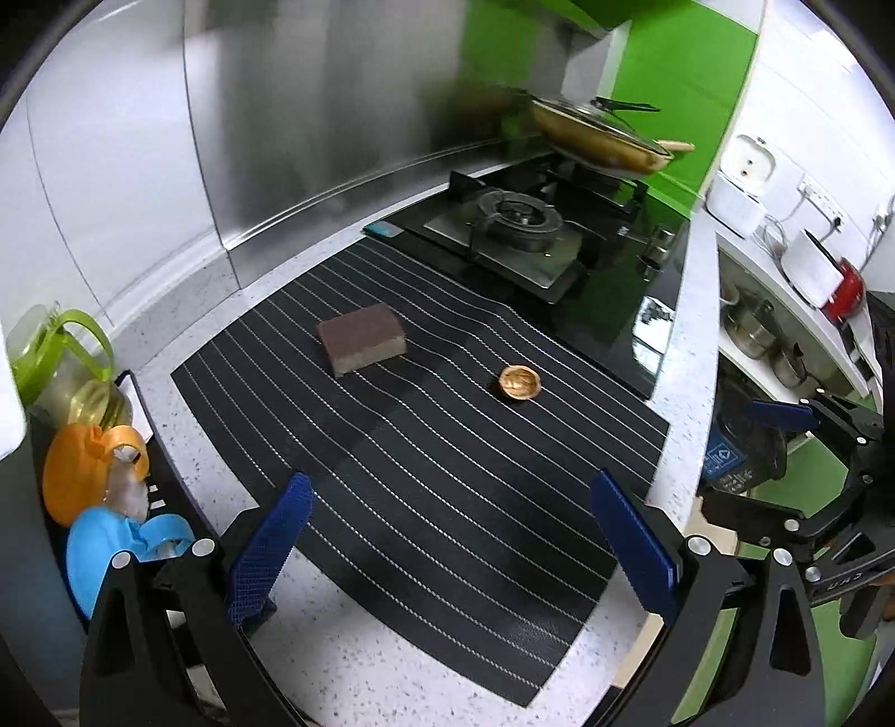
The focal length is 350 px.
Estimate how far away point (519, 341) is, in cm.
34.5
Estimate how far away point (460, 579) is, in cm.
21.3
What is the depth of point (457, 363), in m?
0.318
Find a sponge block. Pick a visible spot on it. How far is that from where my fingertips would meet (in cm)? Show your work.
Where the fingertips would meet: at (450, 468), depth ≈ 13.1 cm
Sponge block: at (362, 339), depth ≈ 29.2 cm
Ahead = object depth − fingertip depth = 29.2 − 13.1 = 16.1 cm
Right of the fingertips ≈ -7.6 cm
Down from the fingertips ≈ -6.9 cm
Distance = √(ahead² + right² + down²) = √(16.1² + (-7.6)² + (-6.9)²) = 19.1 cm
